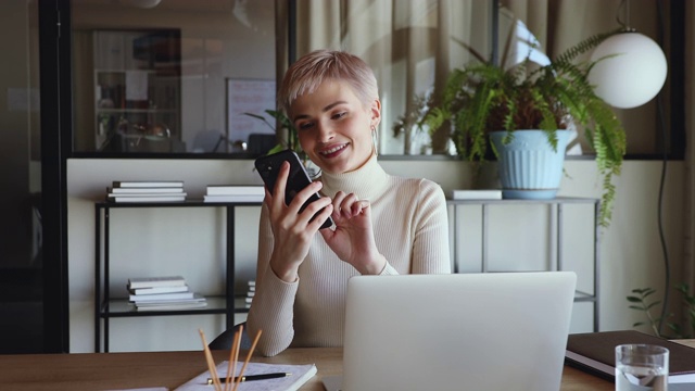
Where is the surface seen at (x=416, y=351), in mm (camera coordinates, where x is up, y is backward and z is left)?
(-234, -1208, -103)

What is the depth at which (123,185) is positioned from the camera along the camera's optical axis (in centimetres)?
335

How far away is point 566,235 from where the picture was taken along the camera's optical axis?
401 cm

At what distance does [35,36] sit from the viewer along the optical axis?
140 inches

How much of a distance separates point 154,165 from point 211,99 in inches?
15.9

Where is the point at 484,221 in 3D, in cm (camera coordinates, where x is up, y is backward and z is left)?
(-12, -377, -64)

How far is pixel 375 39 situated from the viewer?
3.88 metres

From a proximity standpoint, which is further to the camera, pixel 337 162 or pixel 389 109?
pixel 389 109

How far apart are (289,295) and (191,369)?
0.28m

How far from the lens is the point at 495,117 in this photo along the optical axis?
366 centimetres

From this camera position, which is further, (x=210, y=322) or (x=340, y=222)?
(x=210, y=322)

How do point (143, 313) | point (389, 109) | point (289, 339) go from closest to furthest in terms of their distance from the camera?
point (289, 339) < point (143, 313) < point (389, 109)

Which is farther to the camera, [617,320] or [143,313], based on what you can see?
[617,320]

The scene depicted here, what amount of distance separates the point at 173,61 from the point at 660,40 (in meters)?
2.44

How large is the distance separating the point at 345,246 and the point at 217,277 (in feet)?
6.52

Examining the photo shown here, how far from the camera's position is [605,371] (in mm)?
1544

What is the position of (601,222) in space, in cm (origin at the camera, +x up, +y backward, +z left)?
(-12, -374, -118)

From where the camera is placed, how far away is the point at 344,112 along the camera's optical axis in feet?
6.51

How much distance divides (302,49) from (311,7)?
206 millimetres

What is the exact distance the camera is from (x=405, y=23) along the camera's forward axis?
12.8ft

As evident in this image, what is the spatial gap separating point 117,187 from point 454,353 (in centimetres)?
243

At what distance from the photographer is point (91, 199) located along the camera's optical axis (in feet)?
11.7

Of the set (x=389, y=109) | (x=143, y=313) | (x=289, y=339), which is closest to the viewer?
(x=289, y=339)
